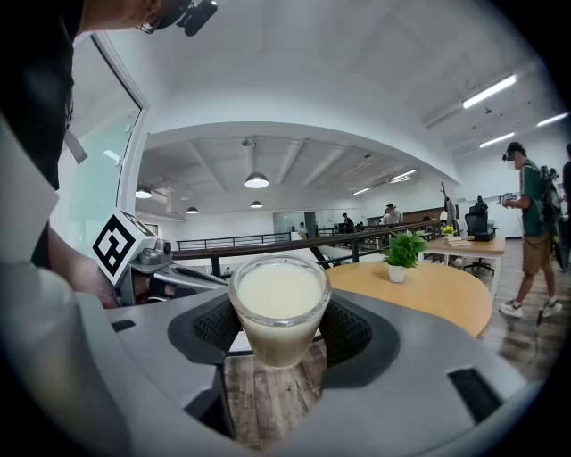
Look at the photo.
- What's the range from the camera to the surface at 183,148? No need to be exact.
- 108 in.
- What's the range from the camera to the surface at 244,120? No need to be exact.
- 42 in.
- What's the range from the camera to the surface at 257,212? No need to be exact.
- 244 in.
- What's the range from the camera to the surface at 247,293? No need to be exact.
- 3 in.
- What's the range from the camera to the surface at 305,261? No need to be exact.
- 3 in.
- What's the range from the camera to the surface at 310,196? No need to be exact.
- 243 in.
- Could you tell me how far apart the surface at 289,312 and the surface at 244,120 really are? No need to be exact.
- Roughly 59 in.
